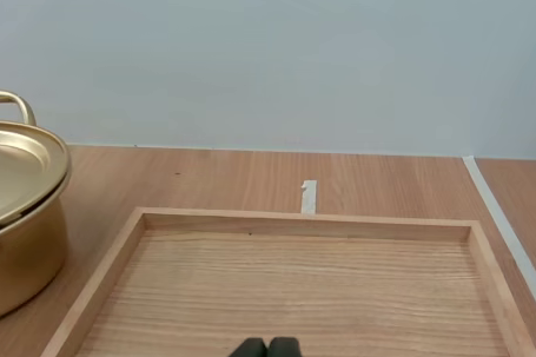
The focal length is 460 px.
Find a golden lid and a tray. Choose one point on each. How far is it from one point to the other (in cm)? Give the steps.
Golden lid: at (1, 166), depth ~ 29.2 cm
Tray: at (398, 308), depth ~ 28.8 cm
Difference across the image ~ 27.1 cm
Depth difference = 29.2 - 28.8 = 0.4 cm
Total distance = sqrt(difference across the image**2 + depth difference**2) = sqrt(27.1**2 + 0.4**2) = 27.1 cm
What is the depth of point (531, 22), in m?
0.40
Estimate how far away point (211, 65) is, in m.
0.42
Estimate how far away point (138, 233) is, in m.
0.33
